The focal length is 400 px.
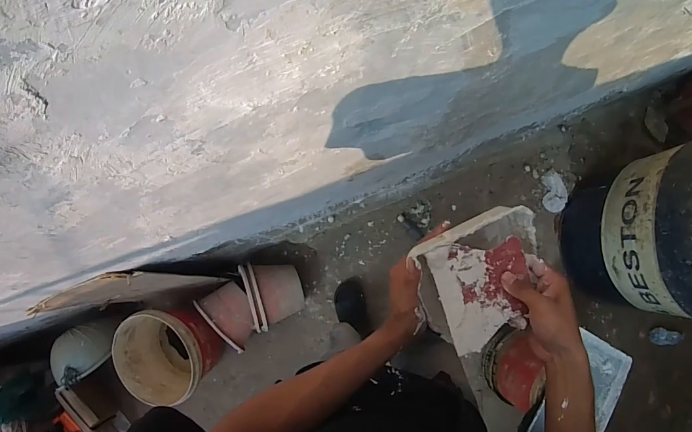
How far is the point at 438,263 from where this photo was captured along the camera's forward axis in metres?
0.416

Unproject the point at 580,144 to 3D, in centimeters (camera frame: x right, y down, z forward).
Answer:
(101.4, -31.0, 151.7)

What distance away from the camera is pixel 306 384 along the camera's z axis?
0.403 metres

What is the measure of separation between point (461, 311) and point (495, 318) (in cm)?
4.0

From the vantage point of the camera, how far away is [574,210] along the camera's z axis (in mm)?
1503

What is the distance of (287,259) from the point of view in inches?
58.88

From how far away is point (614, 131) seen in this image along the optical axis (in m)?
1.508

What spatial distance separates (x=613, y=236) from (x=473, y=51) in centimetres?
98.6

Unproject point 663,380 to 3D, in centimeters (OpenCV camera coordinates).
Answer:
(156.8, 85.0, 141.5)

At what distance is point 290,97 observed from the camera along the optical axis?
15.67 inches

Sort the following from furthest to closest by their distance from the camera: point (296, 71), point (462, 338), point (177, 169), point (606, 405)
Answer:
point (606, 405), point (177, 169), point (462, 338), point (296, 71)

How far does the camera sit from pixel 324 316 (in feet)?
4.836

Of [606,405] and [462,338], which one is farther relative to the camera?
[606,405]

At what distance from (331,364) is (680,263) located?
0.952 m

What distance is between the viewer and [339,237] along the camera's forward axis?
1473mm

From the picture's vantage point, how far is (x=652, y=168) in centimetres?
96.1

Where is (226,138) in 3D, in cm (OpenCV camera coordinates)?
(-13.5, -8.5, 43.0)

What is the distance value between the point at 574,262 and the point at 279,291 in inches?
46.56

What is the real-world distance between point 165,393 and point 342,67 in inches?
49.64

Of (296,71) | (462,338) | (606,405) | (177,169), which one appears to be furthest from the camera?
(606,405)

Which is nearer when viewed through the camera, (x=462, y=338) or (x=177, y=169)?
(x=462, y=338)

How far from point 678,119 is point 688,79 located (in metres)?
0.230
